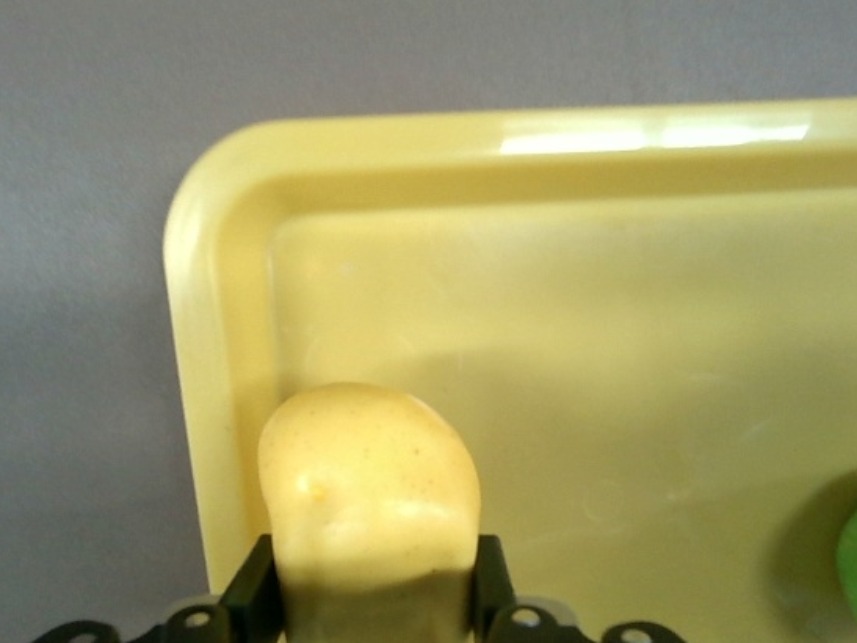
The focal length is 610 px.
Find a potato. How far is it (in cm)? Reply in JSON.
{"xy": [367, 515], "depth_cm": 13.4}
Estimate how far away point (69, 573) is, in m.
0.215
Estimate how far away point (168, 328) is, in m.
0.202
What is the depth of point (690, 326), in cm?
21.1
